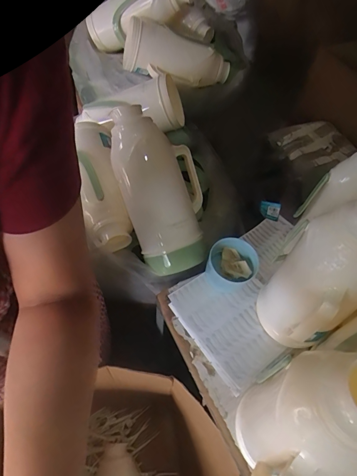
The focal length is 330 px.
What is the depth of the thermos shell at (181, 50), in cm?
109.8
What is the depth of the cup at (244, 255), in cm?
72.3
